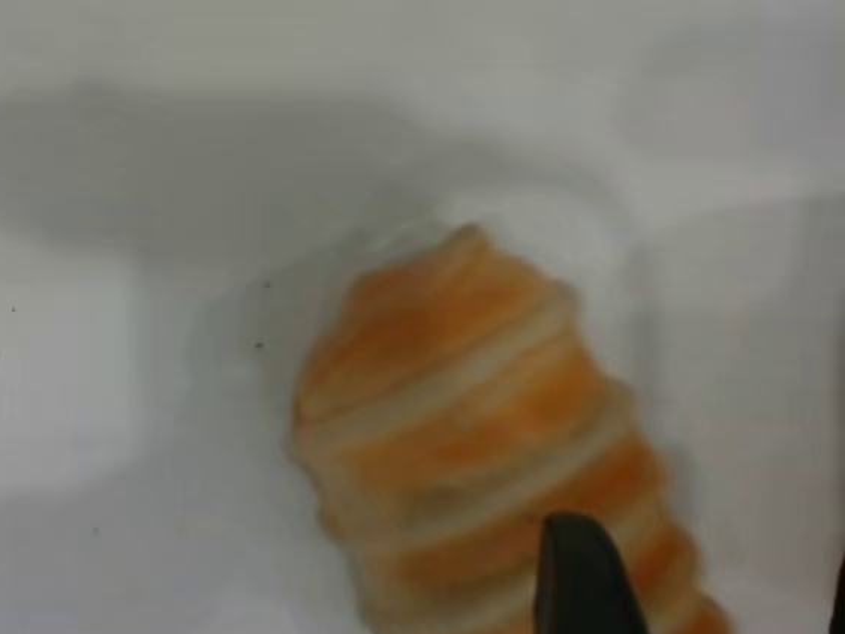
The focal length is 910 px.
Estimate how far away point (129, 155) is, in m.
0.187
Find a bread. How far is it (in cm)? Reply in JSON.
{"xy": [486, 478], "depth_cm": 16.7}
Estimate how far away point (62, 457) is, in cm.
18.8
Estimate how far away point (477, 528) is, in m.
0.167
